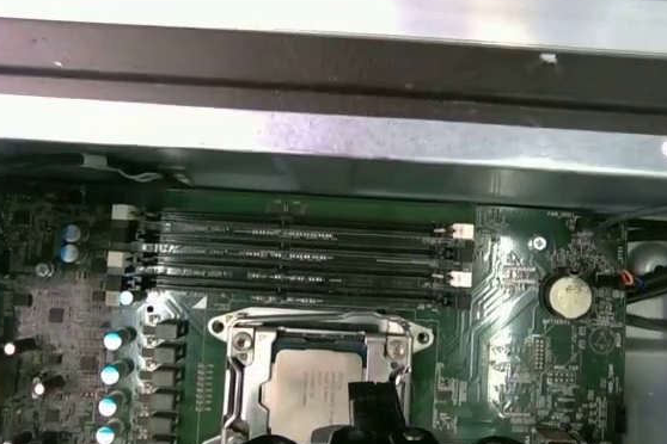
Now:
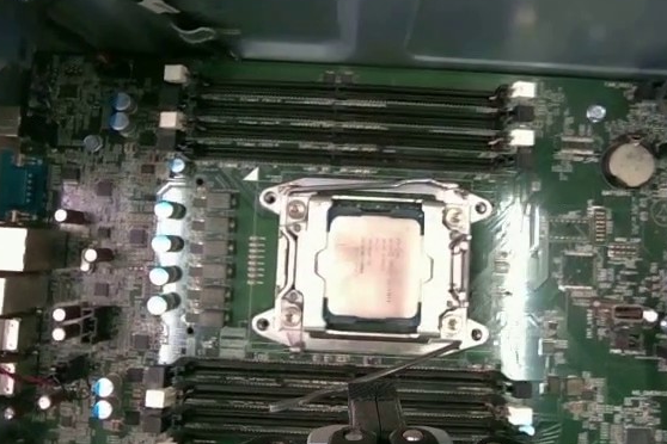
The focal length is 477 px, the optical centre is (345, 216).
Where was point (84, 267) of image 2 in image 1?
[34, 396]
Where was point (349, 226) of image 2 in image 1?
[293, 359]
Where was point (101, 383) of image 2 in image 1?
out of view
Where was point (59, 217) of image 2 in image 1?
[9, 350]
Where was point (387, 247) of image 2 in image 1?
[330, 381]
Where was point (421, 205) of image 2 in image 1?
[364, 337]
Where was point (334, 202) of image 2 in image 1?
[279, 334]
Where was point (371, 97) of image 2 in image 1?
[317, 228]
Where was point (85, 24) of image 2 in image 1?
[31, 171]
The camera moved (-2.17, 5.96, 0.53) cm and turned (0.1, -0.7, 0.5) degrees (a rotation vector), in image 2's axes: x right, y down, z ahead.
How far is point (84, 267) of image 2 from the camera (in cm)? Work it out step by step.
In image 1: (34, 396)
Lens distortion: small
Corrected for the turn = (34, 396) rotated by (-0.1, 0.7, -0.5) degrees = (44, 398)
Shift in y = 398 - 267 = 131 px
Pixels from centre = 398 - 216 = 182 px
Depth = (focal length × move down - pixels from centre × move ahead) / shift = (477 × 5.96 - 182 × 0.53) / 131 = (2842.92 - 96.46) / 131 = 2746.46 / 131 = 21.0 cm
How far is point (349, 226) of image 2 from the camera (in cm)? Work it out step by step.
In image 1: (293, 359)
Lens distortion: small
Corrected for the turn = (293, 359) rotated by (-0.1, 0.7, -0.5) degrees = (300, 360)
Shift in y = 360 - 226 = 134 px
Pixels from centre = 360 - 216 = 144 px
Depth = (focal length × move down - pixels from centre × move ahead) / shift = (477 × 5.96 - 144 × 0.53) / 134 = (2842.92 - 76.32) / 134 = 2766.6 / 134 = 20.6 cm
